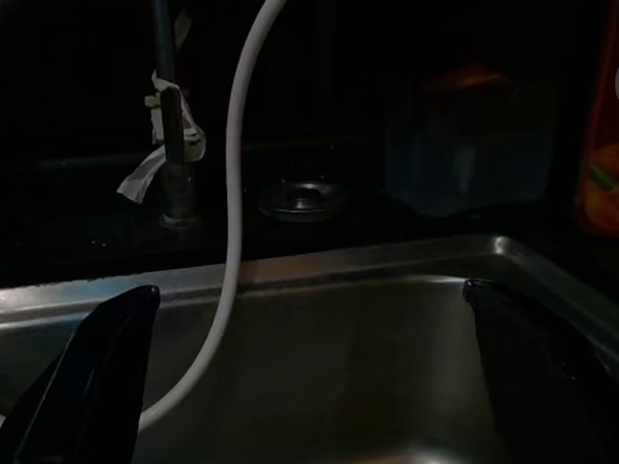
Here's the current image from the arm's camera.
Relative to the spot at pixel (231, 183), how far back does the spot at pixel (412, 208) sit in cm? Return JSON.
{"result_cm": 9.1}

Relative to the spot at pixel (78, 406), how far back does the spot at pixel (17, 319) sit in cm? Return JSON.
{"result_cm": 31.8}

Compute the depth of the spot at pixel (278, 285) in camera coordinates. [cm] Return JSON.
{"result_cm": 43.2}

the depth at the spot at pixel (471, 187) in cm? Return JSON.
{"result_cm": 48.0}

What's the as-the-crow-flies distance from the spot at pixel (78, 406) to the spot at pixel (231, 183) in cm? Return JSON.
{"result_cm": 33.5}

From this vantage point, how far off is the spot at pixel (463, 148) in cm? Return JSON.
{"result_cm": 46.3}

